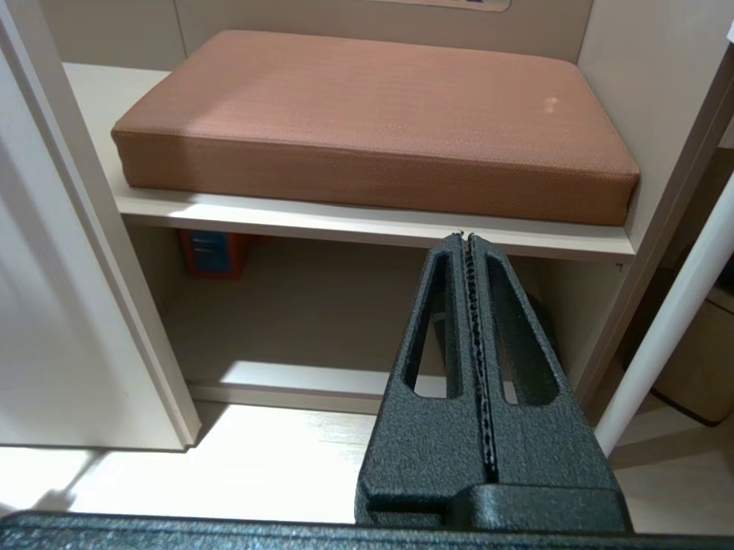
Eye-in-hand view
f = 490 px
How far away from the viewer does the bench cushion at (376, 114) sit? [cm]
69.5 centimetres
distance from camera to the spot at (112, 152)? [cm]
77.3 centimetres
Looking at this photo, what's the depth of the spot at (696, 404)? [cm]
87.1 centimetres
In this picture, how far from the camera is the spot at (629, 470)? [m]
0.825 metres
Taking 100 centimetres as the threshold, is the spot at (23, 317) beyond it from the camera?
no
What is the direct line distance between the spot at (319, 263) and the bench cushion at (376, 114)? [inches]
19.6 inches
